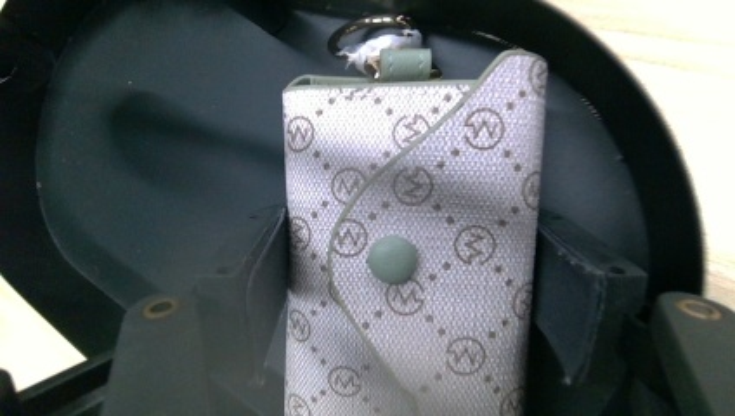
the green snap button width - 1.0 centimetres
the black oval tray at (130,163) to the green snap button at (392,260) straight line - 15.6 centimetres
the black oval tray vs the green snap button nearer - the green snap button
